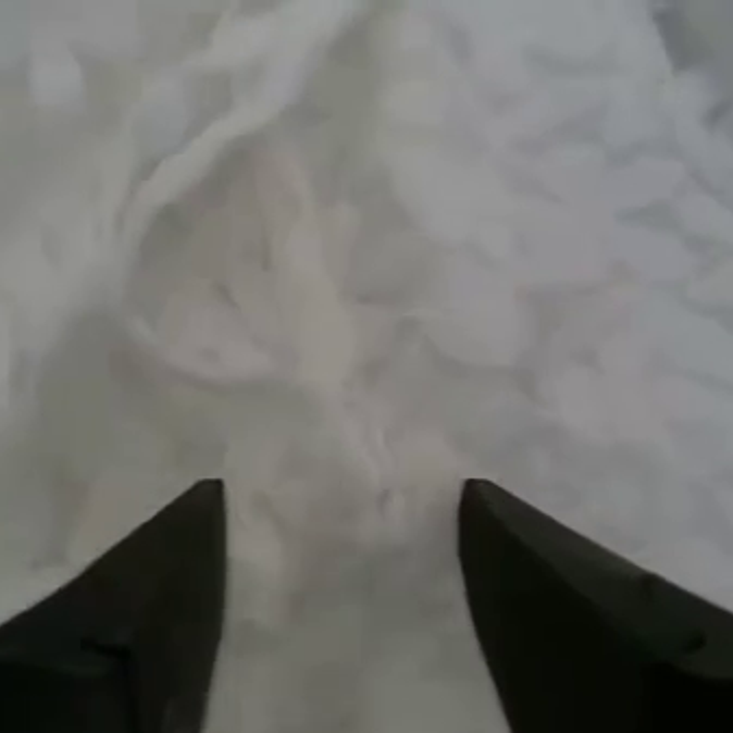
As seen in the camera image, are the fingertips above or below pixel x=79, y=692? Above
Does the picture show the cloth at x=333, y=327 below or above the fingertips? Above
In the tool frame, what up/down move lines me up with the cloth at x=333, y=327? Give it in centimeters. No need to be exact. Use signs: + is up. 2
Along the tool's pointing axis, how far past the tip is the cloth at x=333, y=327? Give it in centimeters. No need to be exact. 4
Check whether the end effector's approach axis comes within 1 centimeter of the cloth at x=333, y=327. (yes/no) No
